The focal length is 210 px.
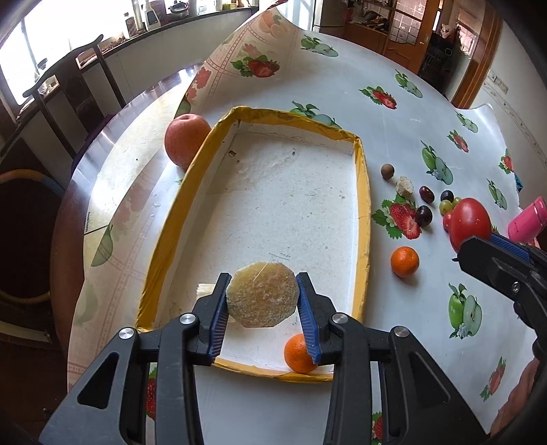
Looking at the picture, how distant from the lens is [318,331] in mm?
72

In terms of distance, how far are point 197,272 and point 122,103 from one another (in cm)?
111.7

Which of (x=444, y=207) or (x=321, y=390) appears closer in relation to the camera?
(x=321, y=390)

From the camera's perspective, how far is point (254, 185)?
0.258 meters

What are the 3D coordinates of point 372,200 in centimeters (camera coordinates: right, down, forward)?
(14.8, -3.3, 25.5)

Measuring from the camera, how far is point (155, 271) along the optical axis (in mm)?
169

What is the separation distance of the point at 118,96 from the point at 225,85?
2.929 ft

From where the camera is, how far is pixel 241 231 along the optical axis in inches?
9.06

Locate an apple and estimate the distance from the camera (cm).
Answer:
(186, 139), 22.9 cm

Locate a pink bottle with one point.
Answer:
(526, 223)

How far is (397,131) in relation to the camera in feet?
0.983

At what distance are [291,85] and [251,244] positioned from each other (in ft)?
0.978

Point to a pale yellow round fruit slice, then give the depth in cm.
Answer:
[262, 293], 9.9 cm

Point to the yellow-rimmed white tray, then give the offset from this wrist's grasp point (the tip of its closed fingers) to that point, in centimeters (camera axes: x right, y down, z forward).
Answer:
(365, 192), offset (11.6, -7.1, 8.5)

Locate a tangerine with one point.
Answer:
(297,354)

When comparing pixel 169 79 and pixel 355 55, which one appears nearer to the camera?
pixel 355 55

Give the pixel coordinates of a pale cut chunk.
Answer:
(206, 289)

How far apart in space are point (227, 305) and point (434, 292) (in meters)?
0.257

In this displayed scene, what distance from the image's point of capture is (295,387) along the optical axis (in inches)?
6.10

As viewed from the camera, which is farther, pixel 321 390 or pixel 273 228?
pixel 273 228

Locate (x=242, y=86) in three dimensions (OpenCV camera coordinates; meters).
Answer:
(-0.036, -0.248, 0.322)

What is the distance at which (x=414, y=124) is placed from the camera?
312mm

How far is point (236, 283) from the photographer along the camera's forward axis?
100 mm
